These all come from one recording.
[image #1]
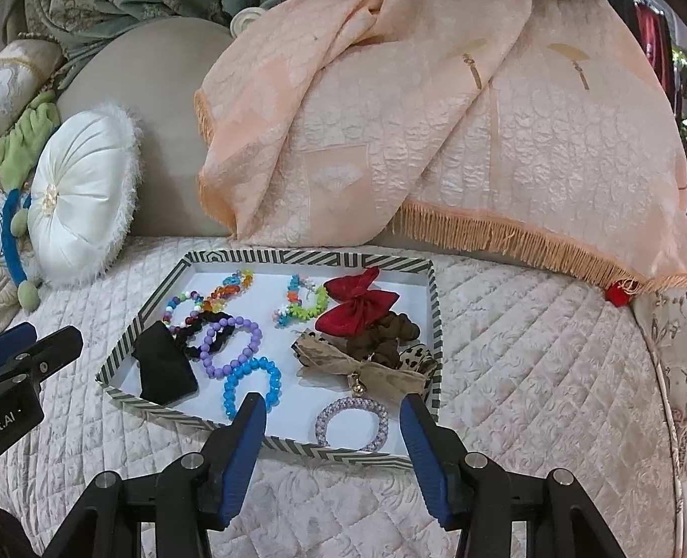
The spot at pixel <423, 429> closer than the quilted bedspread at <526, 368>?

yep

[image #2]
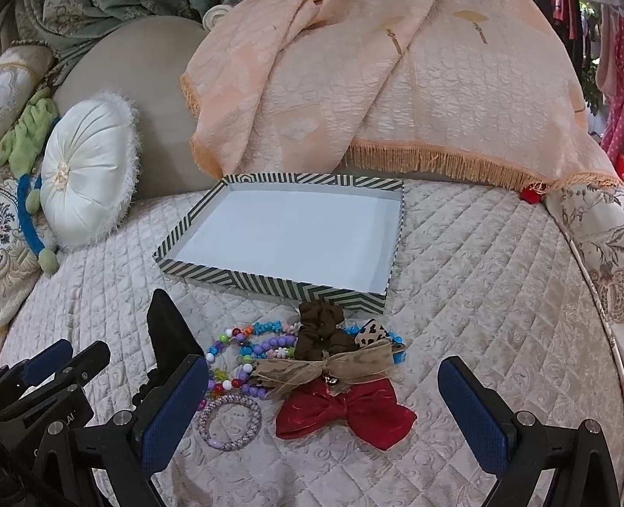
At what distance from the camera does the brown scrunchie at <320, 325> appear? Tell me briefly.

Looks like 257 millimeters.

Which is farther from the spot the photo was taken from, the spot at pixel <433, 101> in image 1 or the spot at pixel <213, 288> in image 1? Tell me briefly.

That's the spot at pixel <213, 288> in image 1.

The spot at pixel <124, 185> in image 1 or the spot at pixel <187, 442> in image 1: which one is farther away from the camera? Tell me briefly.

The spot at pixel <124, 185> in image 1 is further away.

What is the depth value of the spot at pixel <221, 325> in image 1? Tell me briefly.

307 millimeters.

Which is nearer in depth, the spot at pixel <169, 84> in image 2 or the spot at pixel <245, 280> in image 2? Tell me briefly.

The spot at pixel <245, 280> in image 2.

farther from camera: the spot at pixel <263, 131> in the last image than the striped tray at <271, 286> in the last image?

yep

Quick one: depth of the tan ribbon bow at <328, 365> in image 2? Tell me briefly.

The tan ribbon bow at <328, 365> in image 2 sits about 216 millimeters away.

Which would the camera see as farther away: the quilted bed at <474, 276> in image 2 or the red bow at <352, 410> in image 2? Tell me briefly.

It's the quilted bed.

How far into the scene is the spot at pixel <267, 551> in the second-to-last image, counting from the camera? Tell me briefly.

That's 147 millimeters.

